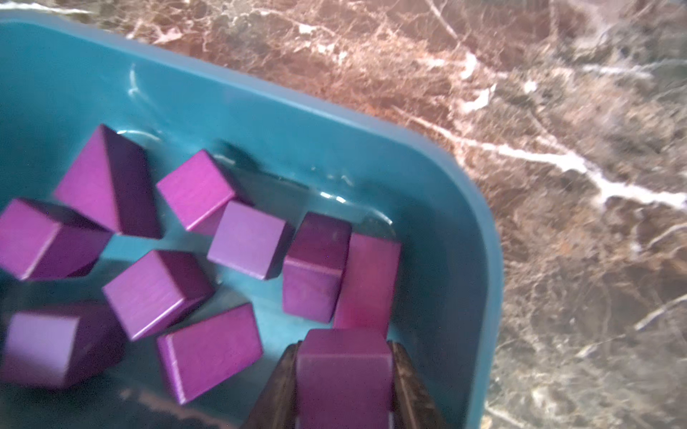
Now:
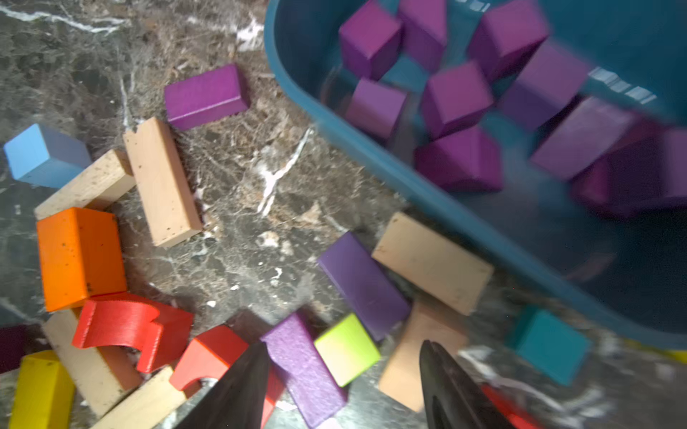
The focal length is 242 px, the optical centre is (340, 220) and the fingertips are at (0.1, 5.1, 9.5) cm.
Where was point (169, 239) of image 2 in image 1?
out of view
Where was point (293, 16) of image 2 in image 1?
out of view
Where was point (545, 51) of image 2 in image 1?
[234, 213]
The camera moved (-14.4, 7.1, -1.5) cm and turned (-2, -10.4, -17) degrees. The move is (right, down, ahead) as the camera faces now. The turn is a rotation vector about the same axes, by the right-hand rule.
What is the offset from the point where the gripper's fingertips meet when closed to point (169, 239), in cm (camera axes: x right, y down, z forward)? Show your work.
Same point in image 1: out of view, so can't triangulate
Estimated depth ≈ 16.9 cm
Right of the camera = (x - centre x) × depth / focal length = (169 - 340) × 16.9 / 242 = -11.9 cm
Down from the camera = (y - centre y) × depth / focal length = (239 - 220) × 16.9 / 242 = 1.3 cm
Offset = (right, down, depth) - fingertips = (-11.9, 1.3, 16.9) - (0.1, 5.1, 9.5) = (-12.0, -3.8, 7.4) cm
Between the fingers? no
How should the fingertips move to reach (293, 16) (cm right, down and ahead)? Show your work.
Same point in image 1: out of view, so can't triangulate
Estimated depth ≈ 13.2 cm
Right of the camera ≈ -2.5 cm
Down from the camera ≈ -10.4 cm
Offset = (right, down, depth) - fingertips = (-2.5, -10.4, 13.2) - (0.1, 5.1, 9.5) = (-2.6, -15.5, 3.7) cm
Between the fingers? no
